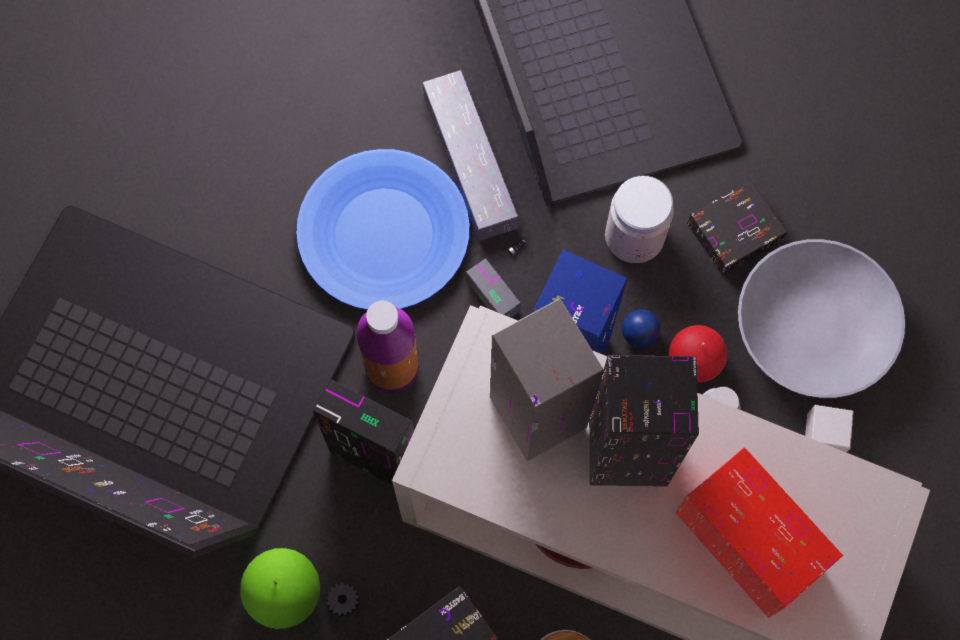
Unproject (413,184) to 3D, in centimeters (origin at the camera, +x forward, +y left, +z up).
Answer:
(167.6, 7.4, 15.1)

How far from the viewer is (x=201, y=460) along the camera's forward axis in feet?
5.166

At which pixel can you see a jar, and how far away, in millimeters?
(639, 219), 1564 millimeters

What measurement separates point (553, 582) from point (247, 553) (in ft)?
1.045

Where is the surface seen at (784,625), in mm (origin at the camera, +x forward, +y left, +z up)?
(1333, -271, -271)

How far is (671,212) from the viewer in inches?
61.77

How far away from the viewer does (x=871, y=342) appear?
1.617m

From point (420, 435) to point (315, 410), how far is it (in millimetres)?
109

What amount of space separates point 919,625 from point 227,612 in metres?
0.709

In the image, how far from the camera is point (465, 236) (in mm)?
1646

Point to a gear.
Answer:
[347, 604]

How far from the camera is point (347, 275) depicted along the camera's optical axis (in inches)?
64.70

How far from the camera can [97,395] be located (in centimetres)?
159.6

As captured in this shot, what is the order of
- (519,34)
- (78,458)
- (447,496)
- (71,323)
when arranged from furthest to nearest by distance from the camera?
(519,34), (71,323), (78,458), (447,496)

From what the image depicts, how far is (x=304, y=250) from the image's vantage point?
164.1 centimetres

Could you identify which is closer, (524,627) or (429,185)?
(524,627)

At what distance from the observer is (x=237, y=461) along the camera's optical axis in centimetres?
157.4

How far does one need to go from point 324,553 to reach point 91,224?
1.475 feet

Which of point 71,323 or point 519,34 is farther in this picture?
point 519,34
